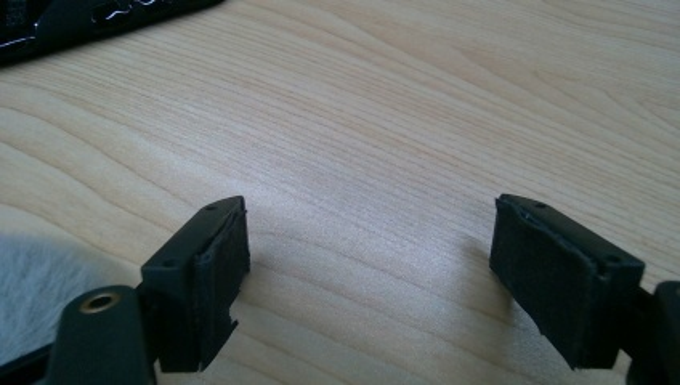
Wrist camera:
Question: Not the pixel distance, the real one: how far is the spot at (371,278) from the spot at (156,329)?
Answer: 5.9 centimeters

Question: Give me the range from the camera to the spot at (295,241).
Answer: 10.9 centimeters

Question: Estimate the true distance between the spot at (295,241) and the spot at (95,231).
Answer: 6.4 centimeters

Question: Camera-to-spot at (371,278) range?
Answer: 10.4 centimeters

